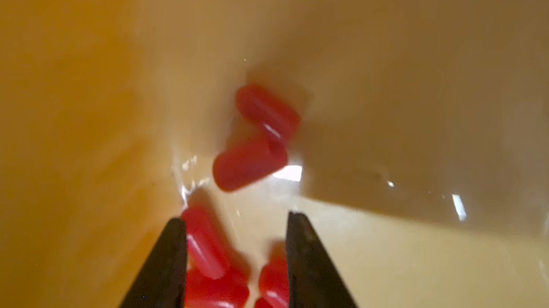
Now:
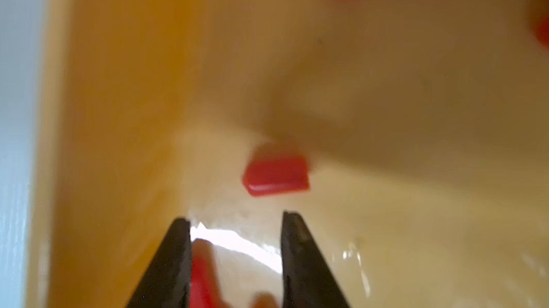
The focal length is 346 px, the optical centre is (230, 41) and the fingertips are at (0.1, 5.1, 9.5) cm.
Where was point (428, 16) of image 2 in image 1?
out of view
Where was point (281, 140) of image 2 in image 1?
[270, 59]
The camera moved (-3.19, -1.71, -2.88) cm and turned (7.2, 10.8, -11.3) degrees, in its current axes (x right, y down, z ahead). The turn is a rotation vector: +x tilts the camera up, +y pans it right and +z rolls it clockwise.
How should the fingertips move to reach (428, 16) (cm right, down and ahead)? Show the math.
In image 1: out of view, so can't triangulate
Depth ≈ 11.7 cm
Right of the camera = (x − centre x) × depth ÷ focal length = (428 − 230) × 11.7 ÷ 346 = 6.7 cm
Down from the camera = (y − centre y) × depth ÷ focal length = (16 − 41) × 11.7 ÷ 346 = -0.8 cm
From the fingertips = (right, down, depth) − fingertips = (6.7, -0.8, 11.7) − (0.1, 5.1, 9.5) = (6.6, -5.9, 2.2) cm
Between the fingers? no
